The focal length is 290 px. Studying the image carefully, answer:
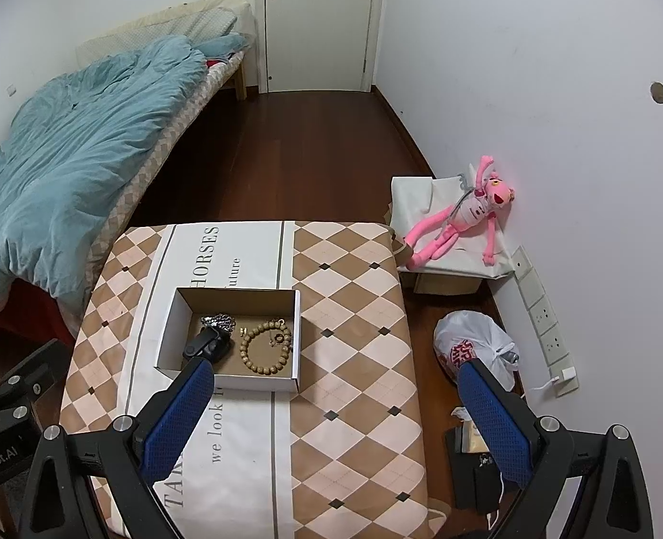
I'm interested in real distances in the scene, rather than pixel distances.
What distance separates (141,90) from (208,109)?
50.90 inches

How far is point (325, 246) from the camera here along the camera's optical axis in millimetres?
522

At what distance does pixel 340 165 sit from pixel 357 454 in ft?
4.52

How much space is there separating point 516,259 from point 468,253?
0.16 metres

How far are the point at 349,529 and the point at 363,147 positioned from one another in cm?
168.4

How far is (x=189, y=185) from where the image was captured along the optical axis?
4.360 feet

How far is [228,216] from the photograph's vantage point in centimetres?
120.1

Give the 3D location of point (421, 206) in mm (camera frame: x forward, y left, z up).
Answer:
(986, -315, 223)

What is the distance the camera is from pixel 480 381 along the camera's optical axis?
88mm

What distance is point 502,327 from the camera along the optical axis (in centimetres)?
84.3

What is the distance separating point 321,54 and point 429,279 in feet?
6.71

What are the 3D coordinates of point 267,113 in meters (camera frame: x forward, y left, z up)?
(1.856, 0.454, 1.110)

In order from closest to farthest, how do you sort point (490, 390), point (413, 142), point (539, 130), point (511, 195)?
point (490, 390), point (539, 130), point (511, 195), point (413, 142)

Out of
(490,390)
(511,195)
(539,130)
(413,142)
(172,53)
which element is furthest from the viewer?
(413,142)

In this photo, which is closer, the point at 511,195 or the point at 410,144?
the point at 511,195

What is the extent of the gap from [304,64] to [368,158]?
1.20m

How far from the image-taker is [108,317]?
15.93 inches

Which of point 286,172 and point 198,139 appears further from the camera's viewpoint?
point 198,139

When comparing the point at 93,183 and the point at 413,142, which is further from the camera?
the point at 413,142

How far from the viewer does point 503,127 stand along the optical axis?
0.73 m

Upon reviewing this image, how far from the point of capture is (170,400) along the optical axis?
76 millimetres

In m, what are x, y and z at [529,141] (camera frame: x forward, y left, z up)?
(0.629, -0.552, 0.361)

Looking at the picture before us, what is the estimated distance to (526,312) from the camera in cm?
72.2
